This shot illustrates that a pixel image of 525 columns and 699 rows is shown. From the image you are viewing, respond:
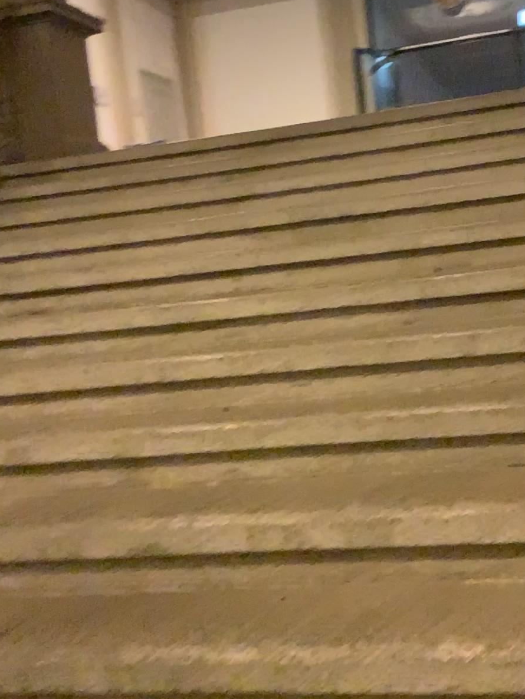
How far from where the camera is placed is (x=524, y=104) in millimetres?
4127

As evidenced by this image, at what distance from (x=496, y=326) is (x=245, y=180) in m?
1.82

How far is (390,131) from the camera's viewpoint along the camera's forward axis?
14.1 feet

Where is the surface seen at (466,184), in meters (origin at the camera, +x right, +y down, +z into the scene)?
(0.78, -0.64, 3.56)

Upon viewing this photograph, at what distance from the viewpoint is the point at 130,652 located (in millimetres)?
1900

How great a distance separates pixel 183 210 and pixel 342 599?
243cm

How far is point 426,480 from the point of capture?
2.16 metres

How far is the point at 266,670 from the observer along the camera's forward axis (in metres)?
1.76

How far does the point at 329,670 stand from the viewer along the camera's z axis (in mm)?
1723

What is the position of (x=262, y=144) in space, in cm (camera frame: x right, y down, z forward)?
(0, -100, 457)

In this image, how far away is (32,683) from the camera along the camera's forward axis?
192cm

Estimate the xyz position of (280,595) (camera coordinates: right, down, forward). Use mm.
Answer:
(38, 510, 1974)

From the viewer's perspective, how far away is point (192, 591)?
80.9 inches

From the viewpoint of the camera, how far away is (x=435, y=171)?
3.76m
